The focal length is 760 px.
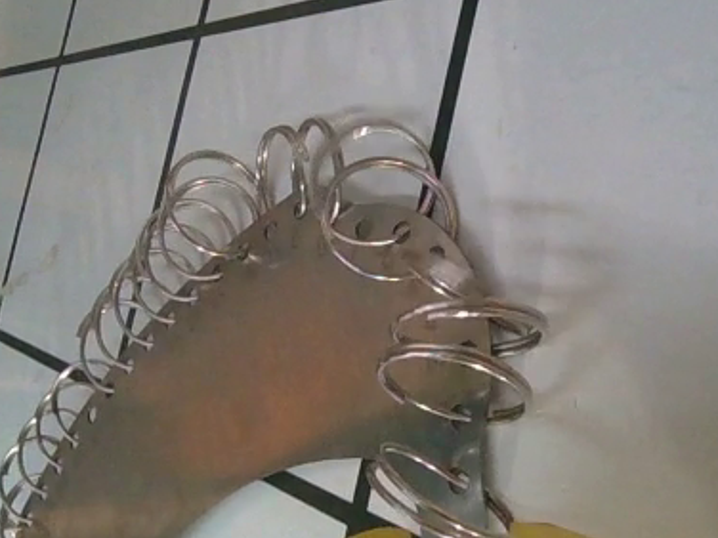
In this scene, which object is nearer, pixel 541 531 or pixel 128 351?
pixel 541 531

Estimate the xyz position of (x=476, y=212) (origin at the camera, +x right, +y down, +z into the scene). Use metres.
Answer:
(0.020, -0.009, 0.125)

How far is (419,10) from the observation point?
0.147 metres

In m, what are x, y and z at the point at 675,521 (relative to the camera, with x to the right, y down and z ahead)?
(0.040, 0.032, 0.090)

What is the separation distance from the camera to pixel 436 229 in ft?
0.422

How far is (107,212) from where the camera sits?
0.760 feet

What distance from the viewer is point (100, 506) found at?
193mm

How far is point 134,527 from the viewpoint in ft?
0.590

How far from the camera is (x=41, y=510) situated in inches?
8.49

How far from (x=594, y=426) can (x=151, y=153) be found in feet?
0.515

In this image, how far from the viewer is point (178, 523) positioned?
168 millimetres

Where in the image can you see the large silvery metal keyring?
[237, 393]

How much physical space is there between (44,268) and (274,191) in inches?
4.83

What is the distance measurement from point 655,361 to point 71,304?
188 millimetres

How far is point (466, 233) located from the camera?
0.126 m

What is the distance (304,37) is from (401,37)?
3.3 cm

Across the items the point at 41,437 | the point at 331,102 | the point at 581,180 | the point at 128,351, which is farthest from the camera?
the point at 41,437

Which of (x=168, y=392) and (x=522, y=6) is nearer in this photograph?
(x=522, y=6)
